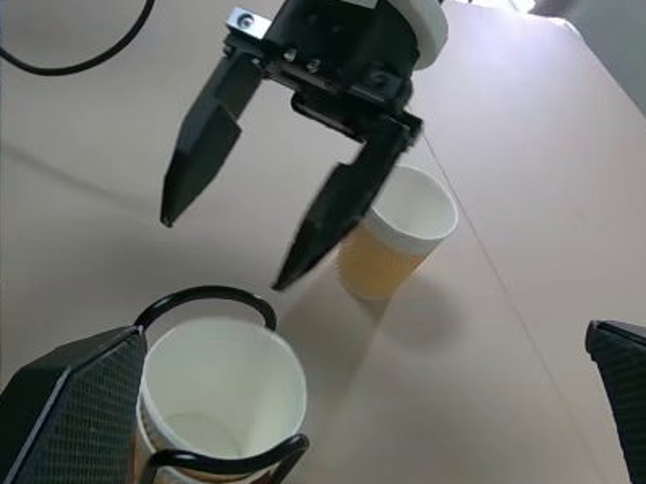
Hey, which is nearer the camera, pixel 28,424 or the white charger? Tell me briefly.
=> I can't find the white charger in this picture.
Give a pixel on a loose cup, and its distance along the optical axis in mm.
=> 397,233, 428 millimeters
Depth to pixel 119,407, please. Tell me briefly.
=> The camera is 90 millimeters from pixel 119,407.
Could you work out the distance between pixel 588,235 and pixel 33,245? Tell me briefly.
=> That's roughly 520 millimeters.
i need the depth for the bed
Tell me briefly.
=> This photo doesn't show any bed.
